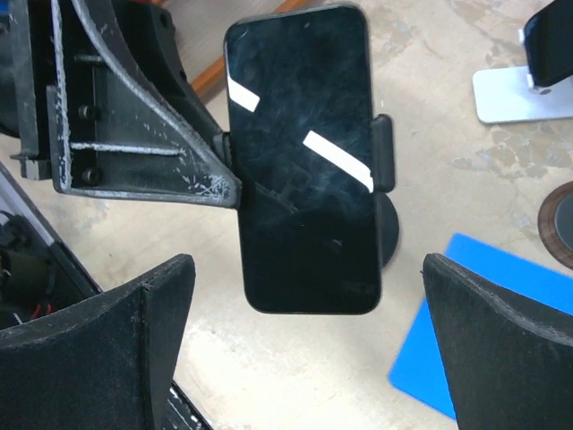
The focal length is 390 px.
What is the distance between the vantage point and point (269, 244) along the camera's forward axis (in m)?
0.19

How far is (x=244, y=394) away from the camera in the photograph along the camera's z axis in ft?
1.26

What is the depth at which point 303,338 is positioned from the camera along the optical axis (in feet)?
1.27

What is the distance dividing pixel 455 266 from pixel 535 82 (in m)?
0.31

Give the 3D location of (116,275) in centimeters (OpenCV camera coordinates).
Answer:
(-19.6, 7.0, 46.2)

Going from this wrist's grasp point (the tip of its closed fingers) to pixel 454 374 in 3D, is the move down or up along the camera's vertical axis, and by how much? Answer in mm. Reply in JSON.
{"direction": "down", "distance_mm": 31}

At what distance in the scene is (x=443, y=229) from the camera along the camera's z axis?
384 millimetres

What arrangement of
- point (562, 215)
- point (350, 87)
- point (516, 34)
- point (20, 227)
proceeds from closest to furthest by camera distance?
point (350, 87), point (562, 215), point (516, 34), point (20, 227)

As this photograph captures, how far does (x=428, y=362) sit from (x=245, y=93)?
0.29 meters

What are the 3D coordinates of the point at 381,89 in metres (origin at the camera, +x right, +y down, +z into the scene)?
(0.112, -0.147, 0.449)

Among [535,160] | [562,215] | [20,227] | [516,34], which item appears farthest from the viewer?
[20,227]

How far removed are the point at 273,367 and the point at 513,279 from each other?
24.6 cm

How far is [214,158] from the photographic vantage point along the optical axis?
184 mm

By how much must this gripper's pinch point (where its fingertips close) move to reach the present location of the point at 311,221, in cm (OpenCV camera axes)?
(0.4, -1.4, 3.9)

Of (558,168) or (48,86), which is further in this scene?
(558,168)

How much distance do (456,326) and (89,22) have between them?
0.19 meters

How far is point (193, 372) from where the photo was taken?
0.41m

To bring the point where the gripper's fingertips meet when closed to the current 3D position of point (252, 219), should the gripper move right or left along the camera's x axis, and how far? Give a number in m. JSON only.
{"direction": "left", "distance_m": 0.025}

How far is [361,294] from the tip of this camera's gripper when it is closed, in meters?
0.05

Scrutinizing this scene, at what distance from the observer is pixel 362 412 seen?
353 mm

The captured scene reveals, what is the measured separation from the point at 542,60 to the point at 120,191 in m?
0.36

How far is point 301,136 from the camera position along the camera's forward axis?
0.605 feet

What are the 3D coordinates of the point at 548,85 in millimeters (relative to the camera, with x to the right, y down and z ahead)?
(236, -117, 335)

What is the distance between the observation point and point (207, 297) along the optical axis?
0.43 meters

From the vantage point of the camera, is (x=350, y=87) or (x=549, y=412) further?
(x=350, y=87)

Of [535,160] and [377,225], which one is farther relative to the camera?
[535,160]
